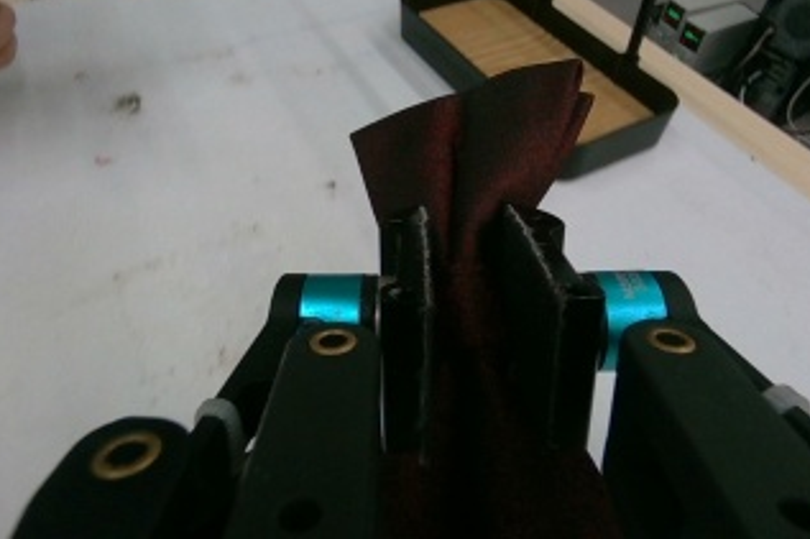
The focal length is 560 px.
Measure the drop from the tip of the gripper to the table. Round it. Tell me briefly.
The tips are 14 cm up.
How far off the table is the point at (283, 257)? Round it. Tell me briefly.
It's 0 cm up.
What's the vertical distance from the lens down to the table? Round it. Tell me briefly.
The camera is at 22 cm.
